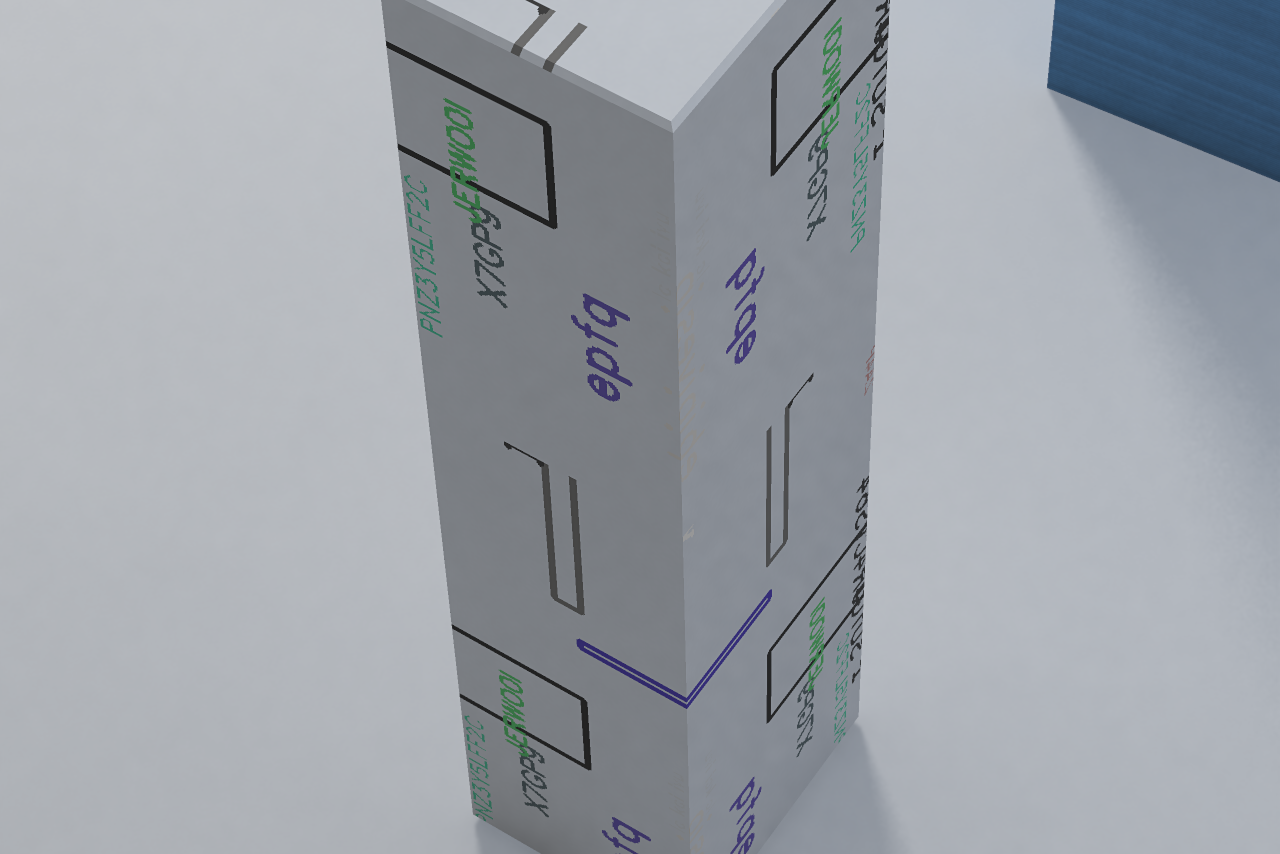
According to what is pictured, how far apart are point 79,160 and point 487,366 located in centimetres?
20.8

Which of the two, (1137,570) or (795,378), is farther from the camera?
(1137,570)

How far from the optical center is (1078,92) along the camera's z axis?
69.7 cm

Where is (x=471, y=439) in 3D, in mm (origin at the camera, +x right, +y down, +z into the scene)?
(-23, 2, 526)

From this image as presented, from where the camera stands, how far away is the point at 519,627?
55.8cm

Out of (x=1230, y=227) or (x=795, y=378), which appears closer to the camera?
(x=795, y=378)

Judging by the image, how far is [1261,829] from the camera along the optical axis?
61.1cm

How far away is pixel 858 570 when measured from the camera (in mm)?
587

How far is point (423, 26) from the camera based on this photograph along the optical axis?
459 mm

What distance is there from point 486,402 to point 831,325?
0.048 m

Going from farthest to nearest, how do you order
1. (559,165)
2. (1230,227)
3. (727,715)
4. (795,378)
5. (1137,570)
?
(1230,227)
(1137,570)
(727,715)
(795,378)
(559,165)

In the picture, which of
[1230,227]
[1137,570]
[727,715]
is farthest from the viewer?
[1230,227]

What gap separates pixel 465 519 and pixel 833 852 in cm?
10.1

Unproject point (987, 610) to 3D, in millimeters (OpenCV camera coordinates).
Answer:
(57, 30, 636)

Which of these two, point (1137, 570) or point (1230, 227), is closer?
point (1137, 570)

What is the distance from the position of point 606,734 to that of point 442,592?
81 mm

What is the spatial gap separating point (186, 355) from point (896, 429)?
12.2 centimetres

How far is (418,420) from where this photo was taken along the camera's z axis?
0.661 m

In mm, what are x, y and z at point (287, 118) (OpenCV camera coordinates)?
(-63, -55, 701)

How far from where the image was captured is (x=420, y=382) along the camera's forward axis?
0.665 m

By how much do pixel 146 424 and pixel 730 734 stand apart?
0.465ft

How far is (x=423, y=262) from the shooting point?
499 mm

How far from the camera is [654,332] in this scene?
478 mm
